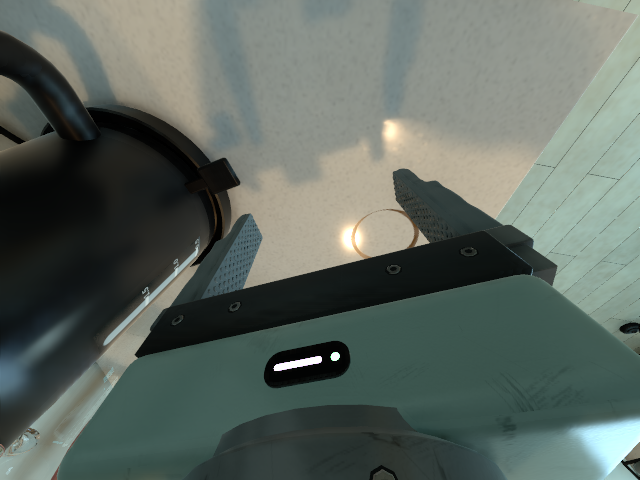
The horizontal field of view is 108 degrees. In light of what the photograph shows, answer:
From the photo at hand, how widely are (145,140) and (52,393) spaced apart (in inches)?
7.25

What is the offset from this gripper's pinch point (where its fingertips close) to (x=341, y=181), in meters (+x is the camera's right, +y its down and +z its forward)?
(0.020, -0.034, 0.058)

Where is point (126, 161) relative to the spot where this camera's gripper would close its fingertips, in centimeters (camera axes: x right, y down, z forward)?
(-14.9, -3.4, -0.6)

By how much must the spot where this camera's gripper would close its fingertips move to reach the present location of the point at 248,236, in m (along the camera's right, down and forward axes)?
(-0.053, 0.023, -0.015)

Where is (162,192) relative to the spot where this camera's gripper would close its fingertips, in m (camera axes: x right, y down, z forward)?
(-0.129, -0.012, 0.006)

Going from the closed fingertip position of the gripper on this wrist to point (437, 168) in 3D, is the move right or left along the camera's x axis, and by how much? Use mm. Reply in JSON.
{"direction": "right", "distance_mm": 112}

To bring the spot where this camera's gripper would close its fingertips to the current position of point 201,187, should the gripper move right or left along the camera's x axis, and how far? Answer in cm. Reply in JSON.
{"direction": "left", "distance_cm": 10.9}

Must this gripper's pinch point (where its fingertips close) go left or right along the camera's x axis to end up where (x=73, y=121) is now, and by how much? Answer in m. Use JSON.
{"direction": "left", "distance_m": 0.173}

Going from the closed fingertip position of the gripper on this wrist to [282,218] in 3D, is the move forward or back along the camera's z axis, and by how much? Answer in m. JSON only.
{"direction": "forward", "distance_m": 0.089}

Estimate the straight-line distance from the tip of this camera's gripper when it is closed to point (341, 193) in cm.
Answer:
7.3

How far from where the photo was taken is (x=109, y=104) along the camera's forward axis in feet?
0.689

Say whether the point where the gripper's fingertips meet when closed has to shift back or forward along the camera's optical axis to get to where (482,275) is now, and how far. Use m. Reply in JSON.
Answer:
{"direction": "back", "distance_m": 0.127}

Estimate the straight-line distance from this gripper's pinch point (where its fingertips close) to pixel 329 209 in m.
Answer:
0.079

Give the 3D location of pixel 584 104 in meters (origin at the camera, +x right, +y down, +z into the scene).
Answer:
(1.056, -0.541, 0.940)

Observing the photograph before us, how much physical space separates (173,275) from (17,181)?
107mm

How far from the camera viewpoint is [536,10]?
6.36 inches

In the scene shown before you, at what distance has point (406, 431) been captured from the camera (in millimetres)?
36

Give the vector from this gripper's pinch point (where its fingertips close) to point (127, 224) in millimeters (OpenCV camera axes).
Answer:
(-134, 15, -23)

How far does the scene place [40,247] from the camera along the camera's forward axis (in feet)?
0.403

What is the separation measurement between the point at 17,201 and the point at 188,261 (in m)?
0.113
